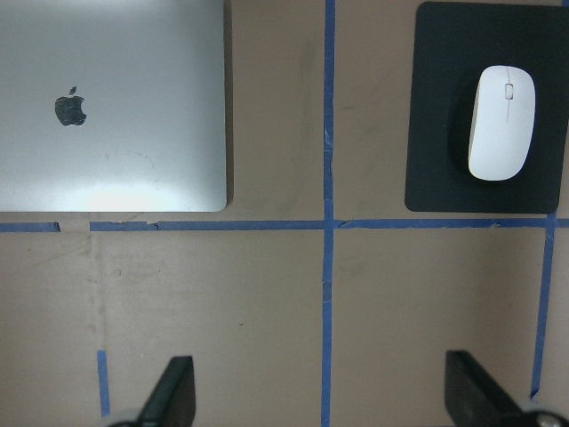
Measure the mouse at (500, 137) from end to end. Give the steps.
Real span ≈ 11.0 cm
Opposite edges: (495, 179), (509, 65)
Span in the image = √((509 - 495)² + (179 - 65)²) = 115 px
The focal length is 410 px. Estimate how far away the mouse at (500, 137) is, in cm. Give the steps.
Distance = focal length · real span / span in the image = 410 · 11.0 / 115 = 39.2 cm
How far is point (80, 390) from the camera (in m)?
0.46
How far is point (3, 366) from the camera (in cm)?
45.0
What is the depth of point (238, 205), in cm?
42.8
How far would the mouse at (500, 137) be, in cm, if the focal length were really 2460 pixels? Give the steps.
Distance = focal length · real span / span in the image = 2460 · 11.0 / 115 = 235.3 cm
